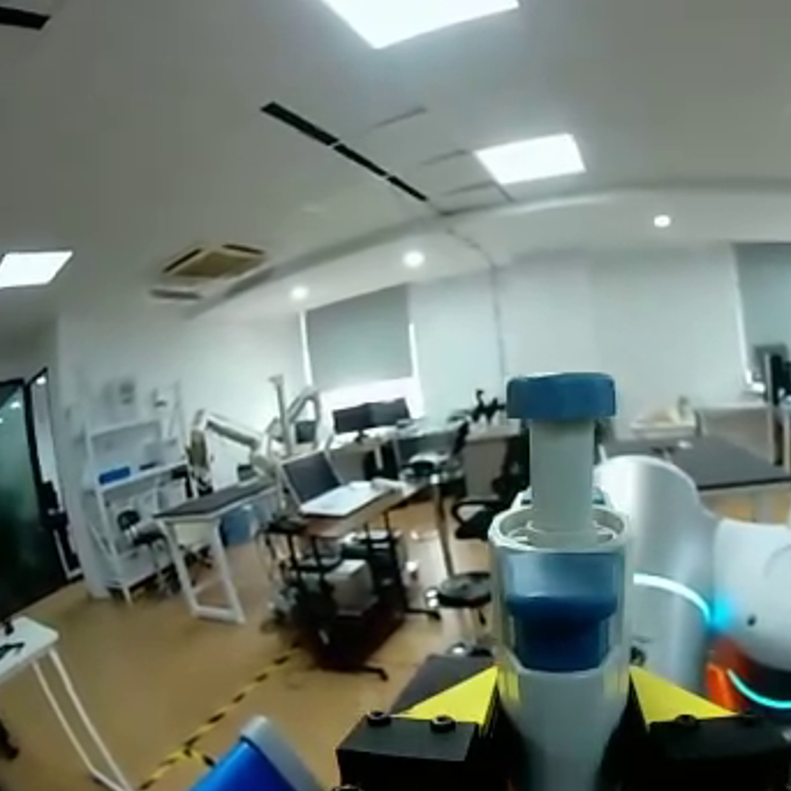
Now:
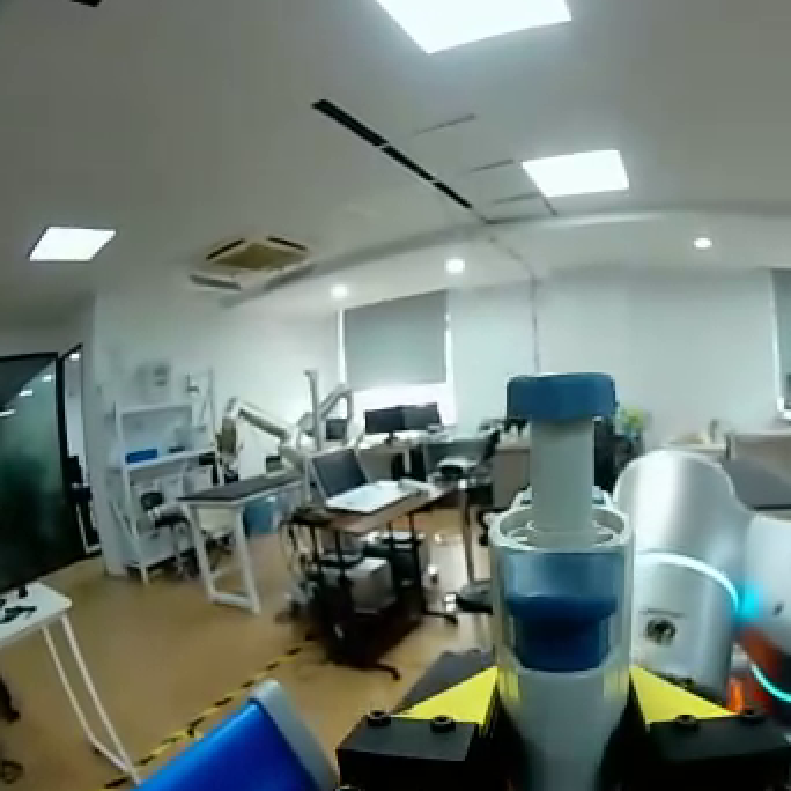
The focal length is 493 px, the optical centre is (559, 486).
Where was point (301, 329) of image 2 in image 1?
[264, 334]
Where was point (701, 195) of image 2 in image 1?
[659, 174]
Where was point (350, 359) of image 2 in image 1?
[315, 360]
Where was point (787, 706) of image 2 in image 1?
[772, 710]
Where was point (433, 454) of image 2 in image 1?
[404, 450]
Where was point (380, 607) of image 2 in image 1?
[363, 608]
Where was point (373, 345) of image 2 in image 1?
[337, 344]
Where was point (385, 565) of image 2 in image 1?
[364, 566]
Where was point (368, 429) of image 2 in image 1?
[338, 429]
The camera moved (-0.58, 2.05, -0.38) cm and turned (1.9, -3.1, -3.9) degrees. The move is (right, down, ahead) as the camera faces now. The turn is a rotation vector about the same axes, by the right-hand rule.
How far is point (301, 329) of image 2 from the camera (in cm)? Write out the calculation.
In image 1: (264, 334)
Lens distortion: too large to triangulate
Depth ≈ 532.0 cm
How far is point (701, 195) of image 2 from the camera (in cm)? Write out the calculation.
In image 1: (659, 174)
Lens distortion: too large to triangulate
Depth ≈ 302.8 cm
